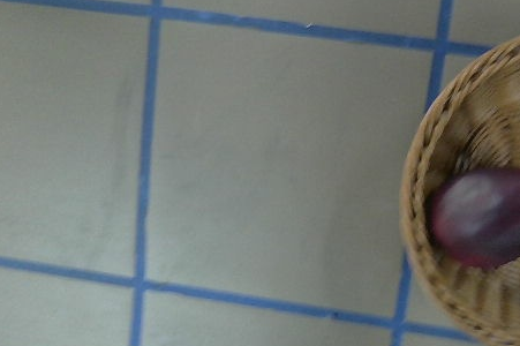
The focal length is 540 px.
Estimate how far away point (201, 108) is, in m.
0.454
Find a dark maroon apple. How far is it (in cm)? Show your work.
Pixel: (490, 215)
Edge pixels: (489, 169), (494, 267)
Size in pixels = sqrt((494 - 489)^2 + (267 - 169)^2) = 98 px
Physical size: about 7.2 cm
Depth = focal length * physical size / size in pixels = 540 * 7.2 / 98 = 39.7 cm
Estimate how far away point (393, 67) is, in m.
0.432
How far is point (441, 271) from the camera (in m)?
0.402
